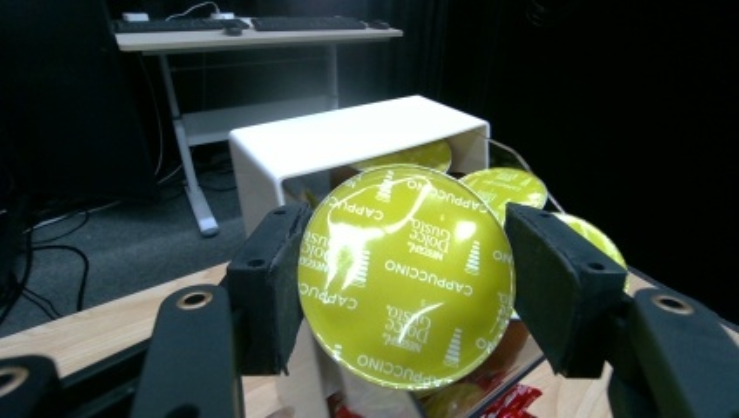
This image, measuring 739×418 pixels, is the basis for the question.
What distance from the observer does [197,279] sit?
1.481ft

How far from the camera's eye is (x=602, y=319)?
0.228ft

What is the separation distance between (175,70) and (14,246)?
32.32 inches

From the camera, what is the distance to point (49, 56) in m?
1.15

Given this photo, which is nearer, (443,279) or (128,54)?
(443,279)

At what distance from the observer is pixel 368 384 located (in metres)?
0.17

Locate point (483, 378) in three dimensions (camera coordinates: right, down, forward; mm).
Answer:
(45, 67, 150)

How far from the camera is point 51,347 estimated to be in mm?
368

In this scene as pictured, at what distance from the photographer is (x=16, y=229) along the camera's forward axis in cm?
128.9

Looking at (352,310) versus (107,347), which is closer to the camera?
(352,310)

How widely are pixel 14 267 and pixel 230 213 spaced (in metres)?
0.71

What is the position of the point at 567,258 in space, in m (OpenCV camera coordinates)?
(0.038, 0.010, 0.073)

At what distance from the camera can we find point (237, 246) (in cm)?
142.8

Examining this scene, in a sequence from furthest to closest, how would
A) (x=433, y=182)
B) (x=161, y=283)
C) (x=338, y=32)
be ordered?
1. (x=338, y=32)
2. (x=161, y=283)
3. (x=433, y=182)

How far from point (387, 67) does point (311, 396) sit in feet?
5.98

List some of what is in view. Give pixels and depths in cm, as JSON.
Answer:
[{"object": "yellow-lidded capsule", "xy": [405, 276], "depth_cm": 8.7}]

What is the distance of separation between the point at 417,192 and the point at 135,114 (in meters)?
1.44

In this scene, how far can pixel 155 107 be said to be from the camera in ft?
5.07
